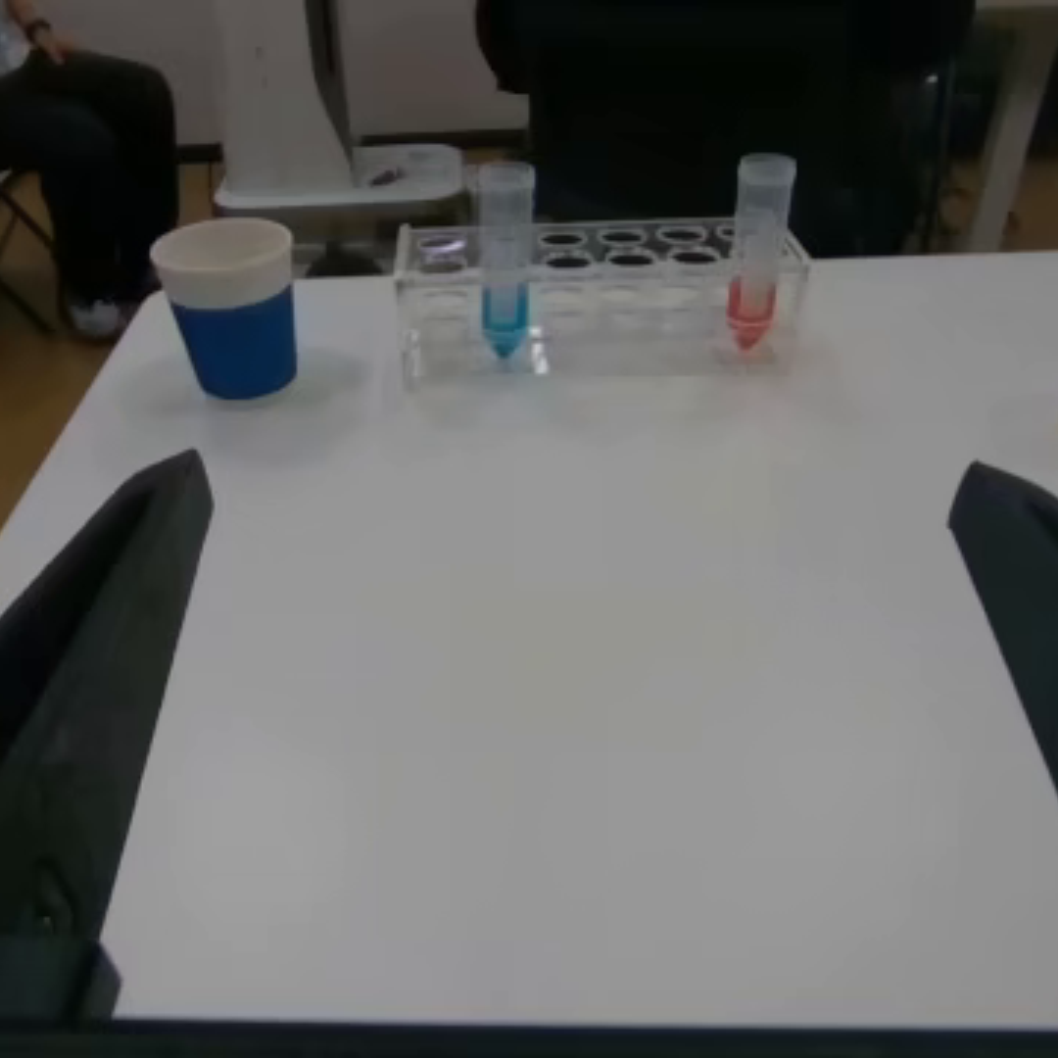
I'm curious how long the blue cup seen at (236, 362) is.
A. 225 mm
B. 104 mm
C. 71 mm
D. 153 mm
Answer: B
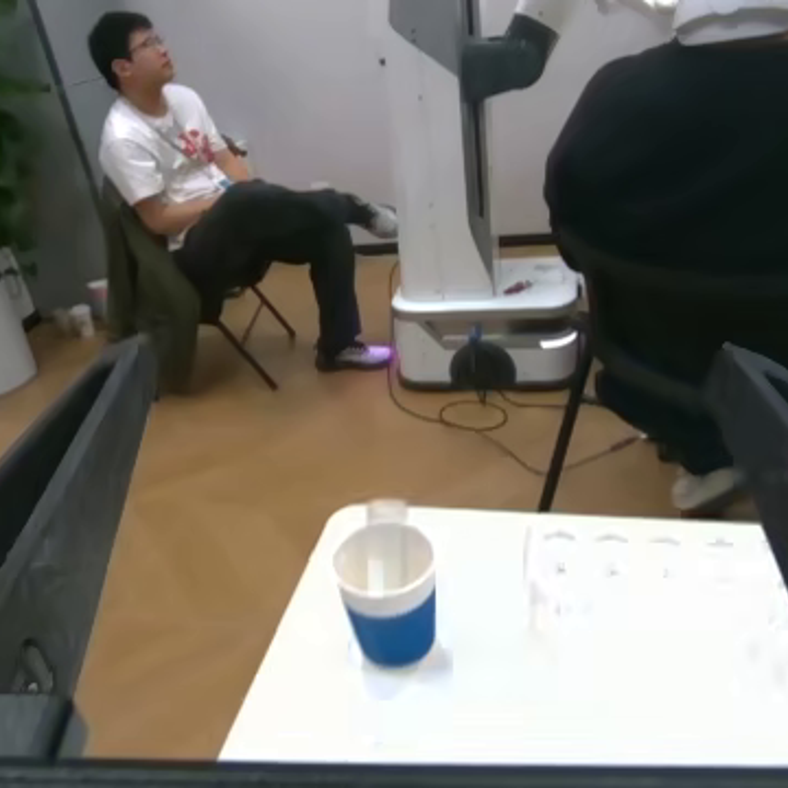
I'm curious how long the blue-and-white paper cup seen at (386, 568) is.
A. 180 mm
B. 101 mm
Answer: B
